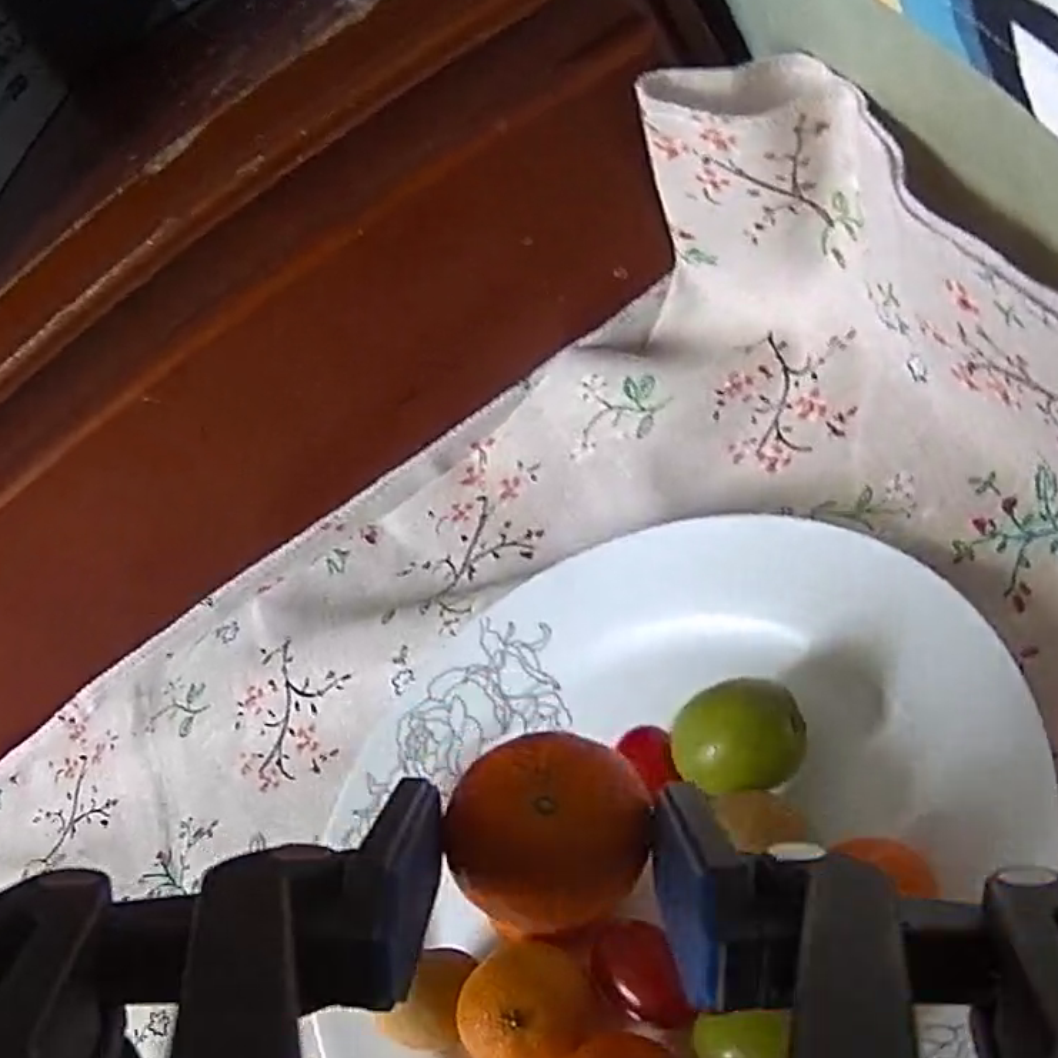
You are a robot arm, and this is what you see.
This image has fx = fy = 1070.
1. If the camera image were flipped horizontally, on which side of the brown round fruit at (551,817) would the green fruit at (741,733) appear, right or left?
left
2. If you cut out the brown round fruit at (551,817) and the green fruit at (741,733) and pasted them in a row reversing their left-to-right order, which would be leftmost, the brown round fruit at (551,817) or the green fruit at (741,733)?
the green fruit
